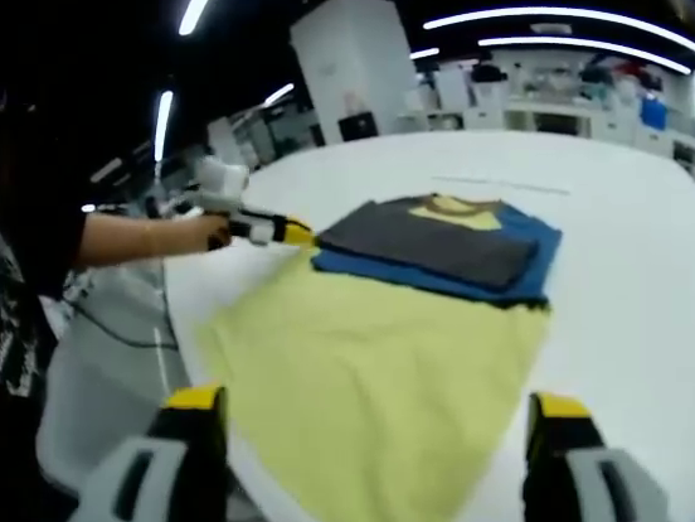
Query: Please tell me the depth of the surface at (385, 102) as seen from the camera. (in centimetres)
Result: The camera is 269.0 centimetres from the surface at (385, 102).
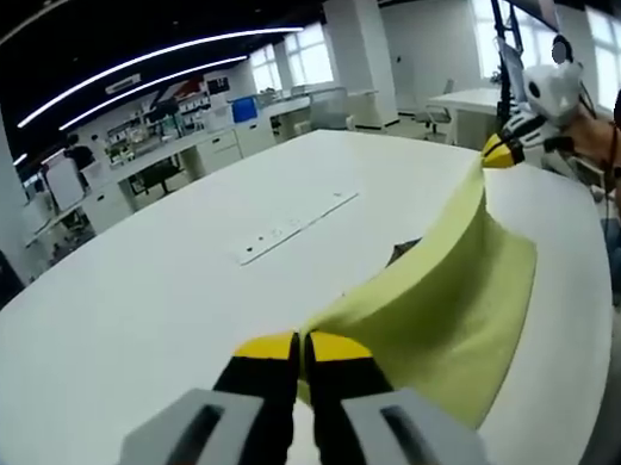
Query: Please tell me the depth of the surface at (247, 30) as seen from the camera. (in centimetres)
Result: The camera is 380.8 centimetres from the surface at (247, 30).
